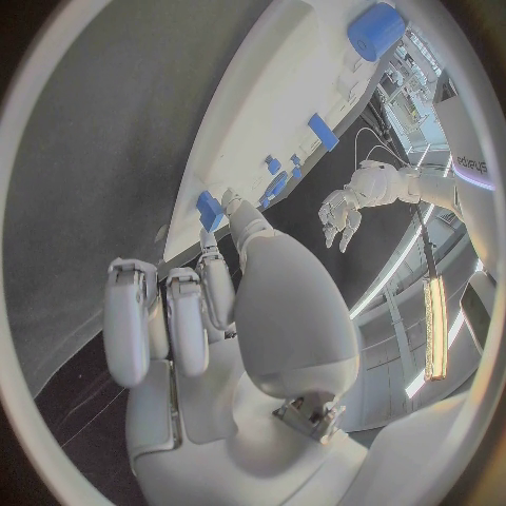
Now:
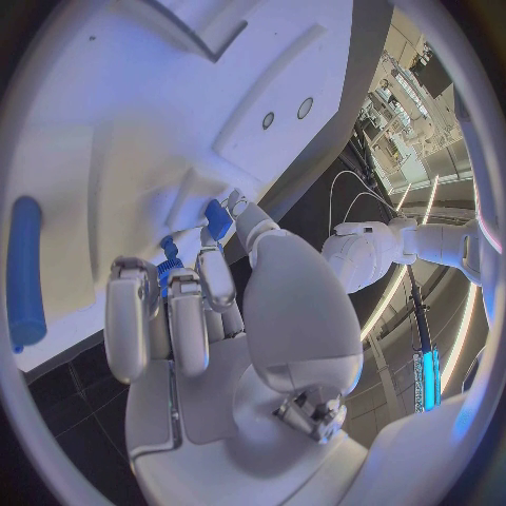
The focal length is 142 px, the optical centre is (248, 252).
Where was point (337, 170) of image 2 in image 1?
[359, 126]
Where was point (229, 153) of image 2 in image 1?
[324, 121]
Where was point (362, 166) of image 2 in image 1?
[379, 122]
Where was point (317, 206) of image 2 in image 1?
[342, 155]
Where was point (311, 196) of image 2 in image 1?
[337, 148]
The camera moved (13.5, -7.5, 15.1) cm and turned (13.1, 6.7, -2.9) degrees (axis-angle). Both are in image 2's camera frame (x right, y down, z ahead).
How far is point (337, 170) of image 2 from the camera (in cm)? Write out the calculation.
Match in image 1: (359, 126)
Lens distortion: too large to triangulate
Depth ~ 52.4 cm
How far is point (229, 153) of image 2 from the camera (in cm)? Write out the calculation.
Match in image 1: (324, 121)
Lens distortion: too large to triangulate
Depth ~ 9.8 cm
